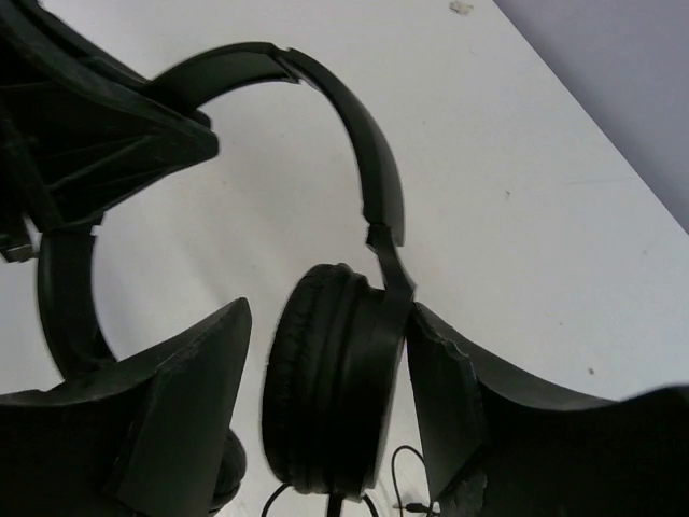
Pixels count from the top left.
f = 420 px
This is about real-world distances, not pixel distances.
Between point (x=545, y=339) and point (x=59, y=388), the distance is 17.6 in.
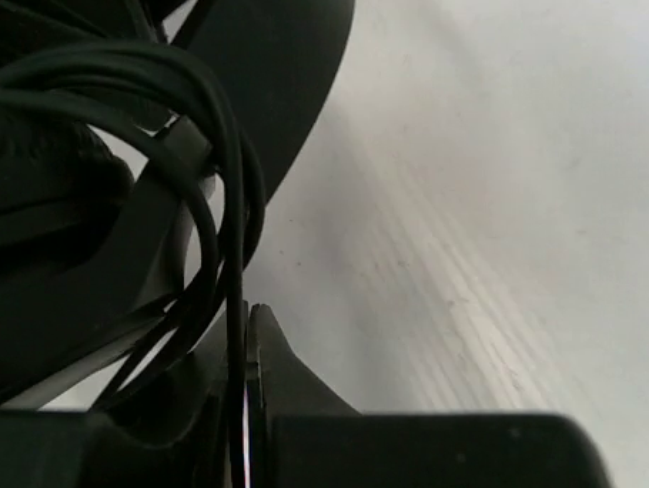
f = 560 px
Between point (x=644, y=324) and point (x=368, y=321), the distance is 3.8 in.
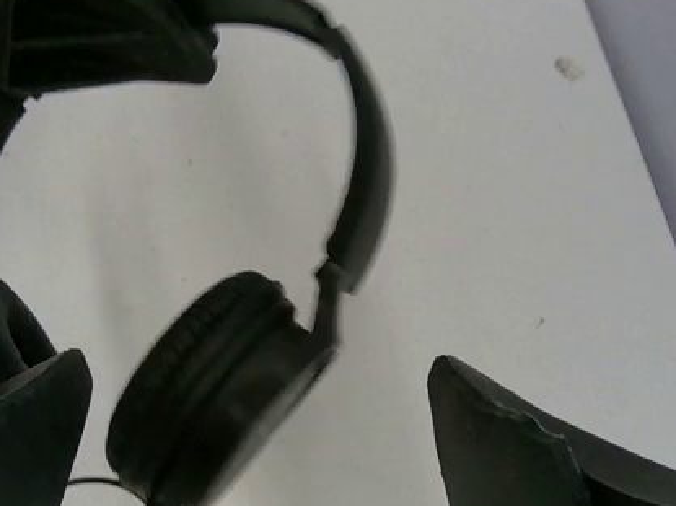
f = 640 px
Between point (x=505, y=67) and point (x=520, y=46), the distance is 1.3 in.
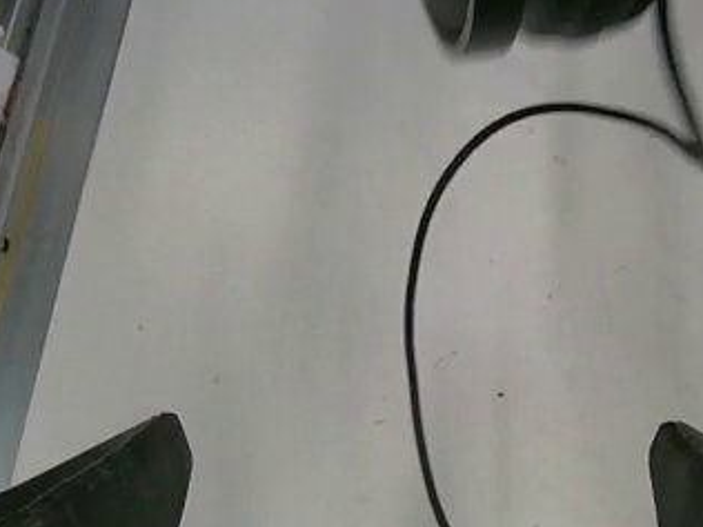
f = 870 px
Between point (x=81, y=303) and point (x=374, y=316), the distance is 4.6 in.
